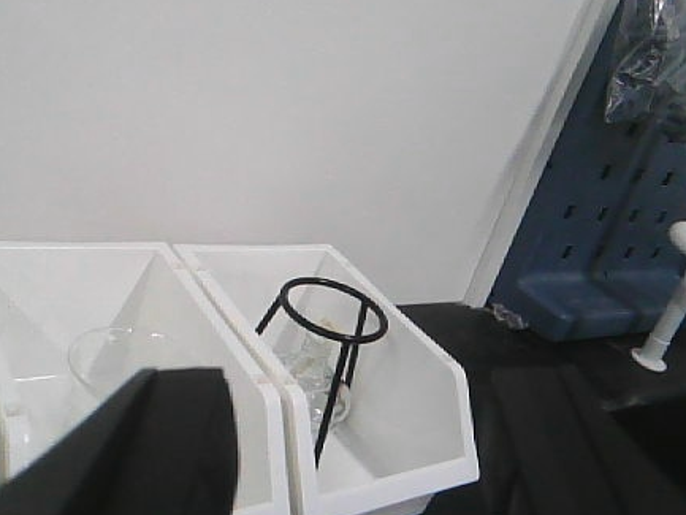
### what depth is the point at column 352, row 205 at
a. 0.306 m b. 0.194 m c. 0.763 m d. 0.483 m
c

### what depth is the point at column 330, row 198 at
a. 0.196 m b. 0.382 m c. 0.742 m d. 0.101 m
c

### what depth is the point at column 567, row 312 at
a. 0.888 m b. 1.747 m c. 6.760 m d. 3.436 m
a

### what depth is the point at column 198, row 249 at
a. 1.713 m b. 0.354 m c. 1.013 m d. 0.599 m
d

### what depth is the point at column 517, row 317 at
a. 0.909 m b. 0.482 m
a

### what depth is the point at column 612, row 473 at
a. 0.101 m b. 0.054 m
a

